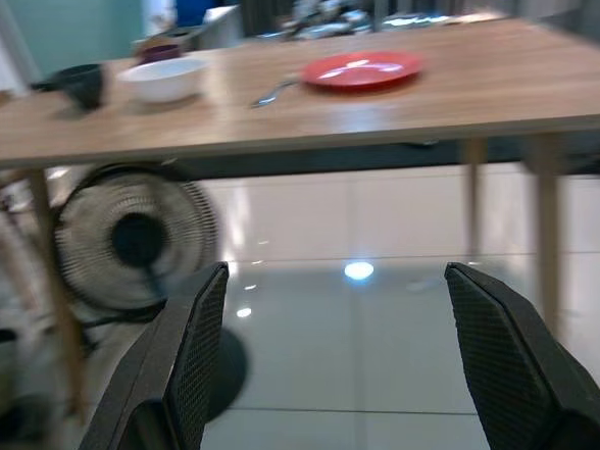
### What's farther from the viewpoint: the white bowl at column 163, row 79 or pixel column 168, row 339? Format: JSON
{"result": "white bowl at column 163, row 79"}

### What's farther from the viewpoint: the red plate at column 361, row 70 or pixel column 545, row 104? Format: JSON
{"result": "red plate at column 361, row 70"}

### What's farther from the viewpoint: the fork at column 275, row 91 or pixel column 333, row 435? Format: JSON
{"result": "pixel column 333, row 435"}

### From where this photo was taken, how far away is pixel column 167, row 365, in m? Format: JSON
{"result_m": 0.068}

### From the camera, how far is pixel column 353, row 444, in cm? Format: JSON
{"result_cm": 81.2}

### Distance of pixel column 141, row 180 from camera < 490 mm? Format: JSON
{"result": false}

